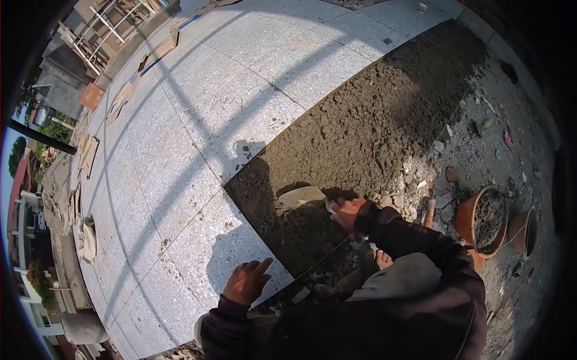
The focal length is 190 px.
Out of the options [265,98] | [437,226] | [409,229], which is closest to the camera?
[409,229]

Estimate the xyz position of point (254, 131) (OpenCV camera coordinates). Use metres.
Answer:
(-0.108, -0.226, 0.637)

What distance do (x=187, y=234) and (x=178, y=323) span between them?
0.490m

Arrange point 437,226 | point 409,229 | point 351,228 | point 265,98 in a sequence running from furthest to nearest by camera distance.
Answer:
1. point 265,98
2. point 437,226
3. point 351,228
4. point 409,229

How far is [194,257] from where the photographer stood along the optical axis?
62.8 cm

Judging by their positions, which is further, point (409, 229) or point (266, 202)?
point (266, 202)

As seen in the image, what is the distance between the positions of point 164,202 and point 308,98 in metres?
0.738

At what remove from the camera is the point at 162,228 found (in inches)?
27.13

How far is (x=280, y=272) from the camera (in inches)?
21.62

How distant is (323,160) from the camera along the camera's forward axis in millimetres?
577

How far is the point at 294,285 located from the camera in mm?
561

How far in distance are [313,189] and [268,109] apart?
0.358 meters

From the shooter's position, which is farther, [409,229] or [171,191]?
[171,191]

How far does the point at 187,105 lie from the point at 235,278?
837mm

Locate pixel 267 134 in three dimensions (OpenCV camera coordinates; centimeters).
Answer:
(-5.9, -20.6, 62.3)

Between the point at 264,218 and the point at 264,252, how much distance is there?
11.4cm

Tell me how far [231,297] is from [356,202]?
1.131 ft

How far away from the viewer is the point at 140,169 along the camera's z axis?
0.785 metres

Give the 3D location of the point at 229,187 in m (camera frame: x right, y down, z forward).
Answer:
(-0.199, -0.023, 0.654)

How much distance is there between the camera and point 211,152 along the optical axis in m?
0.672

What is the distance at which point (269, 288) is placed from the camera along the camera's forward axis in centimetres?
54.9

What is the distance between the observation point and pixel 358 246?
533 millimetres

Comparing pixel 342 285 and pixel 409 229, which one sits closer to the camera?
pixel 409 229
